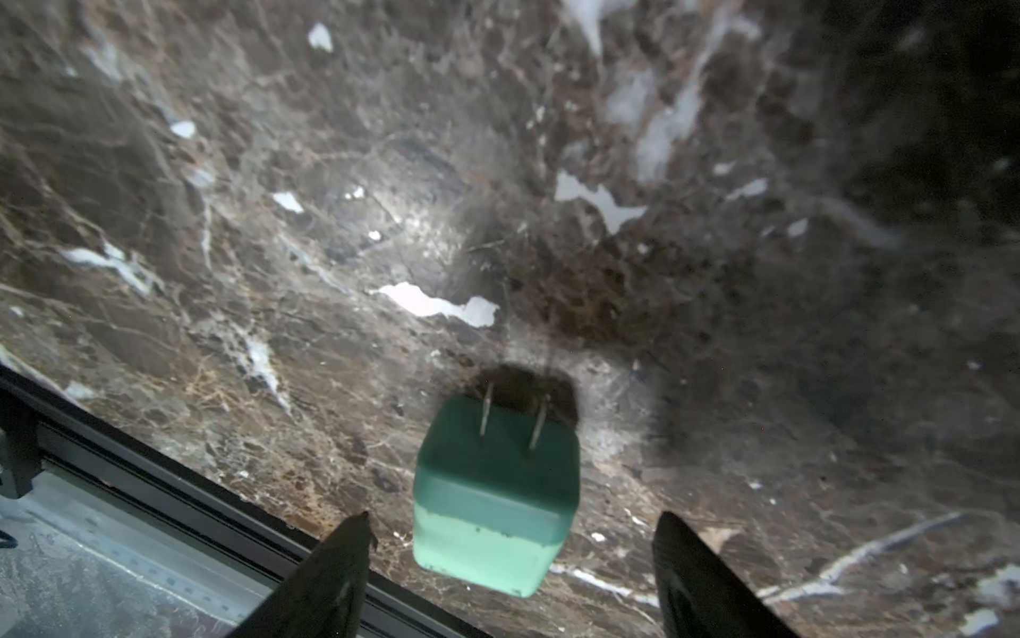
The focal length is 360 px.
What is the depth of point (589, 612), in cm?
15.0
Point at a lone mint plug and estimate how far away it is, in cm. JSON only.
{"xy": [496, 474], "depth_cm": 8.7}
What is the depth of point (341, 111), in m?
0.074
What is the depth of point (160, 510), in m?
0.172
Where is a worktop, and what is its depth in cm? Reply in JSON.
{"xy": [220, 220], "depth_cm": 9.2}
